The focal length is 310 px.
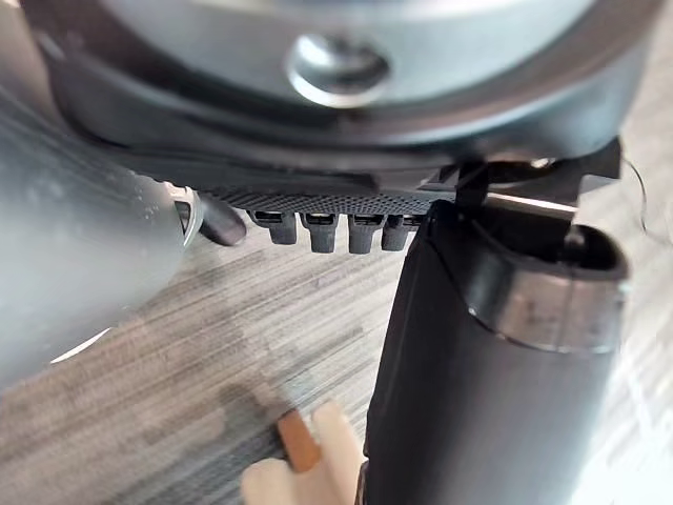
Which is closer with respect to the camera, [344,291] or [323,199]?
[323,199]

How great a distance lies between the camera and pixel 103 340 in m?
0.50

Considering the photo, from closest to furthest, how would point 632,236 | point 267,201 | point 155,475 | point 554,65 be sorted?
point 554,65
point 267,201
point 155,475
point 632,236

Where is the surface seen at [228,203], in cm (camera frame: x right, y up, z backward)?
(-3.4, 1.8, -8.6)

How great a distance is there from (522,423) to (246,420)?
2.055ft

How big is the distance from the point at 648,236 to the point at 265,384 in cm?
128.7

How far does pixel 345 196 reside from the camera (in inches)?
3.10

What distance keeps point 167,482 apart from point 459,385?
0.68 meters

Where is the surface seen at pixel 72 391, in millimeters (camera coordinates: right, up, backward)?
(-439, -192, -487)

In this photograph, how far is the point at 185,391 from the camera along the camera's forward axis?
544mm

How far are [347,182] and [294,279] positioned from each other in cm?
55.2

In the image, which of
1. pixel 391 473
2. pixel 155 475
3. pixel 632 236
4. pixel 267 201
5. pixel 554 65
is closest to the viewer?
pixel 554 65

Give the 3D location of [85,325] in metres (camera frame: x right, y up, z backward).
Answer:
(-0.132, -0.028, -0.155)

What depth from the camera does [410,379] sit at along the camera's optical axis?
6.0 centimetres

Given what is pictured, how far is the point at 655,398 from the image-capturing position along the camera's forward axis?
3.553 feet

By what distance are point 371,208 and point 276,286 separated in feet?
1.75

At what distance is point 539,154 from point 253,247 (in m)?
0.57

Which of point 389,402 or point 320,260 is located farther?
point 320,260

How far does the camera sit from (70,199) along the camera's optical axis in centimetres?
11.1

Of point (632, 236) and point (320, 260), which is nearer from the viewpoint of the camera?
point (320, 260)

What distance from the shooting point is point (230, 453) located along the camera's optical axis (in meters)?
0.57

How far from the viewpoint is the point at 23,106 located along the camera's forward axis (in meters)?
0.07

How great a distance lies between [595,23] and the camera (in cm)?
3.4
